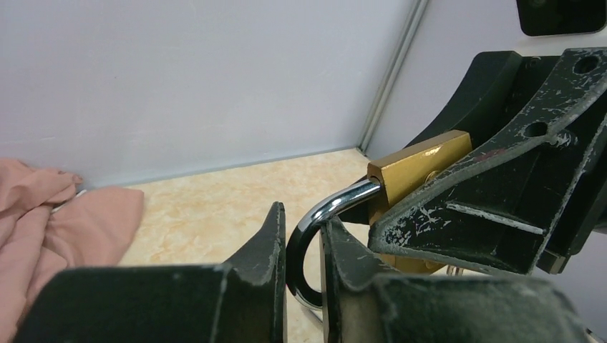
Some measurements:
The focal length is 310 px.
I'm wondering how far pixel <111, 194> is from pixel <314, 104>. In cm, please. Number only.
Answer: 46.6
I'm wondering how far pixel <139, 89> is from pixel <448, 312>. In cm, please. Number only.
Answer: 56.7
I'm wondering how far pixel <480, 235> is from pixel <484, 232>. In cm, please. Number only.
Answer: 0.2
